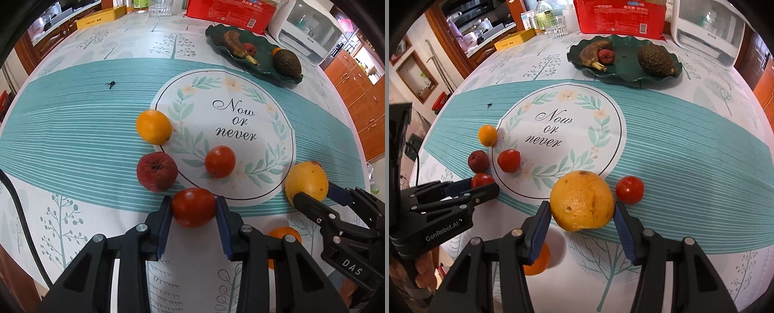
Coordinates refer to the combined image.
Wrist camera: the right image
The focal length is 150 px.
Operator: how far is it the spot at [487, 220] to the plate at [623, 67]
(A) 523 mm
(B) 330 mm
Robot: B
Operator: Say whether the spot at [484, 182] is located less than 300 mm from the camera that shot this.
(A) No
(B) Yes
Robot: B
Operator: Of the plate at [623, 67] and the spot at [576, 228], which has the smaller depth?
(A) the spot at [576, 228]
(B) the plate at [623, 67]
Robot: A
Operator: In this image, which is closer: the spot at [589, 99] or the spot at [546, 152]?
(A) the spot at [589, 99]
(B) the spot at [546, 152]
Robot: B
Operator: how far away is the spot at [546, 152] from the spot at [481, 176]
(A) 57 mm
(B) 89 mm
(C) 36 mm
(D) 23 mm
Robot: B
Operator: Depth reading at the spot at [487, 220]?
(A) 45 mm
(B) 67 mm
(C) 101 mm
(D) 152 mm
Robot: D
